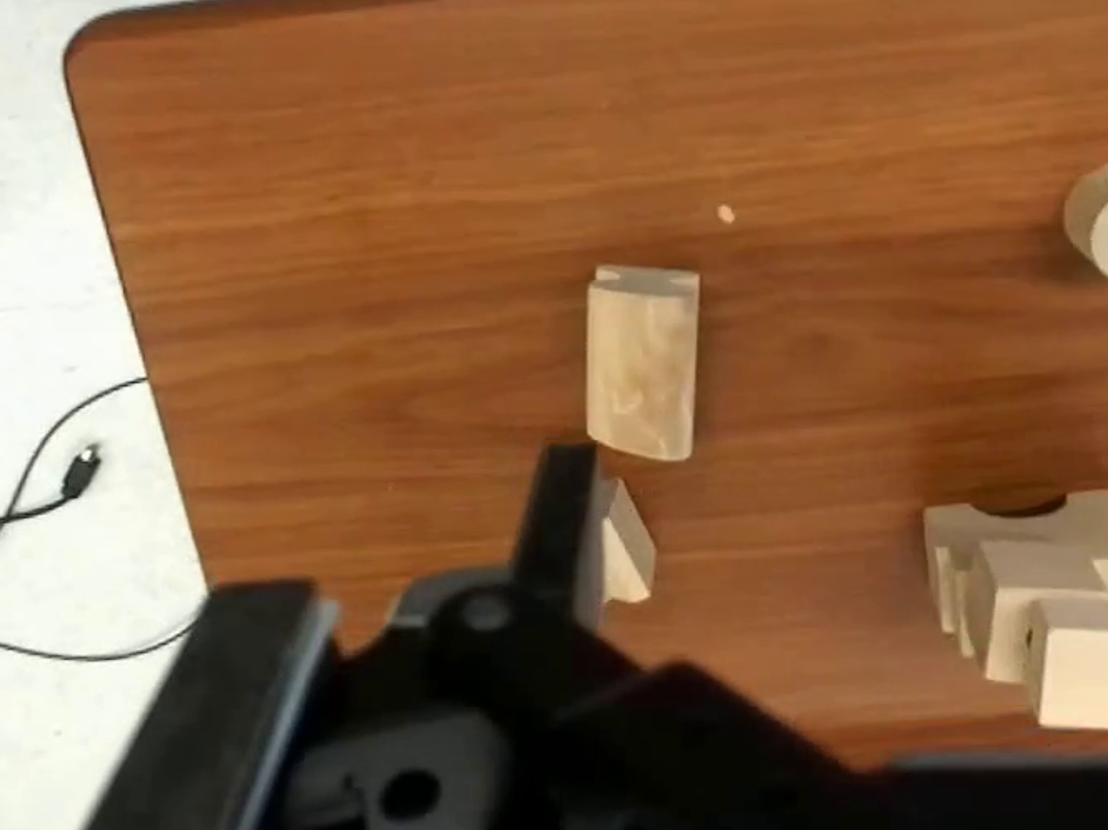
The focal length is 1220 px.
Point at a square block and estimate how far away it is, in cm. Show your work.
Position in the image: (1098, 640)
Endpoints: (1092, 727), (1097, 597)
Apparent span = √((1097 − 1092)² + (727 − 597)²) = 130 px
Actual span ≈ 3.4 cm
Distance from the camera = focal length × actual span / apparent span = 1220 × 3.4 / 130 = 31.9 cm
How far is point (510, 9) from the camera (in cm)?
35.3
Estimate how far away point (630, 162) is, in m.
0.365
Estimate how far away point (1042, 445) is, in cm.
39.1
